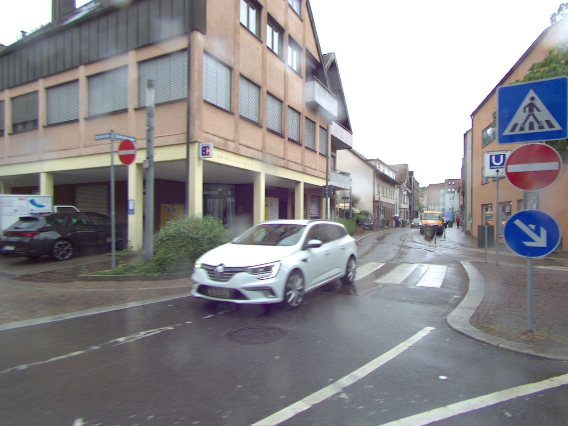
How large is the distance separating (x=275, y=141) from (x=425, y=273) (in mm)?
8816

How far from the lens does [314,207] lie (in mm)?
27367

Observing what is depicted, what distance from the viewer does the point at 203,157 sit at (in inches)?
440

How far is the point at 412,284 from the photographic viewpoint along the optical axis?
7752 mm

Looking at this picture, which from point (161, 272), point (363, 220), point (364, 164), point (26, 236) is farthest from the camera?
point (364, 164)

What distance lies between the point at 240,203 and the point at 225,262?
13861mm

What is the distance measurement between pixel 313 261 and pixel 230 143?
285 inches

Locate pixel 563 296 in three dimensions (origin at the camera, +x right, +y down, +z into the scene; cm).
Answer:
(334, 96, 421)

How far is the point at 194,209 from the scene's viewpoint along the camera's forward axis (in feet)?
35.6

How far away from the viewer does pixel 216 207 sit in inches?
762

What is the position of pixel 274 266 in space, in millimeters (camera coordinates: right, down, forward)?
(-147, 827, 5601)

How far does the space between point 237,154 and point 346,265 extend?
6.68 m

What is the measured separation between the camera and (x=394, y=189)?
63.3m

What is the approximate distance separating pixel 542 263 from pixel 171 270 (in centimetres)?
1183

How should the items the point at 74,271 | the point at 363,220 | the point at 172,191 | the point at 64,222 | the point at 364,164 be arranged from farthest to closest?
1. the point at 364,164
2. the point at 363,220
3. the point at 172,191
4. the point at 64,222
5. the point at 74,271

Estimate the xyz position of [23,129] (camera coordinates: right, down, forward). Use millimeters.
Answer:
(-11384, -3504, 15157)

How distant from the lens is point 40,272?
8.67m

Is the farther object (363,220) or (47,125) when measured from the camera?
(363,220)

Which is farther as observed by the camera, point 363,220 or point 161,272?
point 363,220

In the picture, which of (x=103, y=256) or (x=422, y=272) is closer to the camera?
(x=422, y=272)

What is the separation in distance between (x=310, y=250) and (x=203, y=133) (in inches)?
250

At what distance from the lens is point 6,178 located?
59.1 ft

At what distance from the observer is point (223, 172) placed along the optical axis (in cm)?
1511
